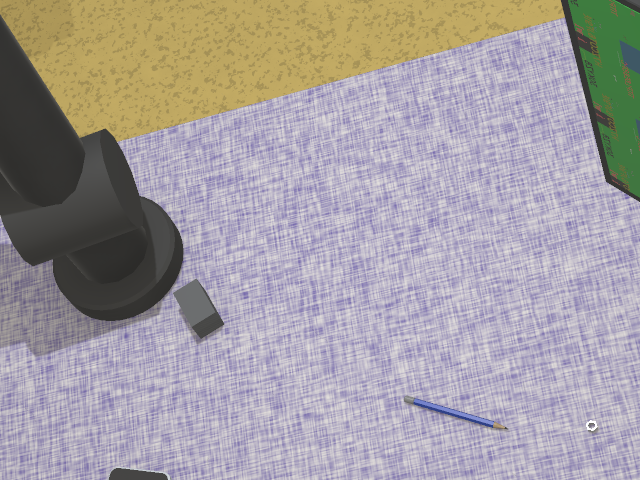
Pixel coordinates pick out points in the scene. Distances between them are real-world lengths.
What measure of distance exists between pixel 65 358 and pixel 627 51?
758 mm

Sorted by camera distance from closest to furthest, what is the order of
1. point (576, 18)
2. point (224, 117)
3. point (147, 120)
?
1. point (576, 18)
2. point (224, 117)
3. point (147, 120)

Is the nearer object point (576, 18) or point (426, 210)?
point (576, 18)

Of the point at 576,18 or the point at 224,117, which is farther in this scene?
the point at 224,117

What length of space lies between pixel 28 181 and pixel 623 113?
0.586 meters

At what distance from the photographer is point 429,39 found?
9.772 feet

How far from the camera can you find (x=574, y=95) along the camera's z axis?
1736mm

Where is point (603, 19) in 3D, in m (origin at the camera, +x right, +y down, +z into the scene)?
(0.223, -0.173, 1.268)

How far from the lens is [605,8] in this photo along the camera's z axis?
1250mm

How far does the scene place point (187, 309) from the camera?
1.707 m

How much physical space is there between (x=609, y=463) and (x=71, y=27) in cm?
198.4

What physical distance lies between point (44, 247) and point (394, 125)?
41.3cm

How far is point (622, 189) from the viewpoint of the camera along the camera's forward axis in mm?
1525

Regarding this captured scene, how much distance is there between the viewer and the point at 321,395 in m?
1.648

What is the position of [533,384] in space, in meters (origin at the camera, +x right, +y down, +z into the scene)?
(0.211, 0.142, 1.589)

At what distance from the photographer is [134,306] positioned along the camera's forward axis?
5.698 feet

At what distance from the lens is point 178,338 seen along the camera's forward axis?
68.04 inches

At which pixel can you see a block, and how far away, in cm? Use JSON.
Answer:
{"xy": [198, 308], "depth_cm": 170.4}
